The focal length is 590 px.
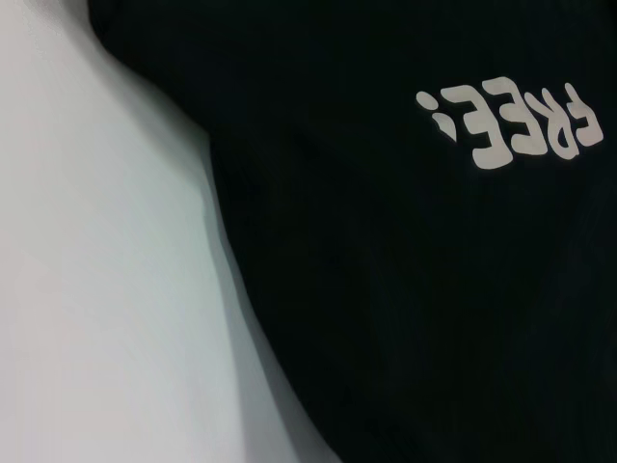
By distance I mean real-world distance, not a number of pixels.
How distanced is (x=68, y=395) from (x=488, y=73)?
0.29 meters

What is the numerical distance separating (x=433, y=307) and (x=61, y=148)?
0.16 m

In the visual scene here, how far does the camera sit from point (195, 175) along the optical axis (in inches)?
8.81

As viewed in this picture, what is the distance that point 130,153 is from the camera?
0.21m

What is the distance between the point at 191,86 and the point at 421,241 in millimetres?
117

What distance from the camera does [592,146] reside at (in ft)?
1.27

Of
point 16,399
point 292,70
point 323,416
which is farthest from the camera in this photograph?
point 292,70

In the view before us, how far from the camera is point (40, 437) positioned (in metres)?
0.16

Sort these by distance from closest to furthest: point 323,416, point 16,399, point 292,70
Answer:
point 16,399
point 323,416
point 292,70

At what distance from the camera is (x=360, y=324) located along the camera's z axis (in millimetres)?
220

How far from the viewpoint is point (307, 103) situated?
0.26 meters

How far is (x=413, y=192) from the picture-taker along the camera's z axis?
0.880 ft

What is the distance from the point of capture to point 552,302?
298 millimetres

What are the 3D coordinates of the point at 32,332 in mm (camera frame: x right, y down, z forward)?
(-79, 29, 173)

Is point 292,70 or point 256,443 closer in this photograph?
point 256,443

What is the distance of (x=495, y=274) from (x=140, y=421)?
0.585 feet

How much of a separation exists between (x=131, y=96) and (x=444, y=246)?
14.8 cm

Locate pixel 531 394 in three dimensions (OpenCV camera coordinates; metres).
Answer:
(0.103, 0.072, 0.266)

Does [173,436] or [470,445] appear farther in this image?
[470,445]

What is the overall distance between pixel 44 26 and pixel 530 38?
316mm

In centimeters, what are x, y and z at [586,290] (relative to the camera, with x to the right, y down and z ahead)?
(15.3, 3.0, 31.9)

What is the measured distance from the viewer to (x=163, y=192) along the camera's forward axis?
214 mm

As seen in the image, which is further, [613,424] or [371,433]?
[613,424]
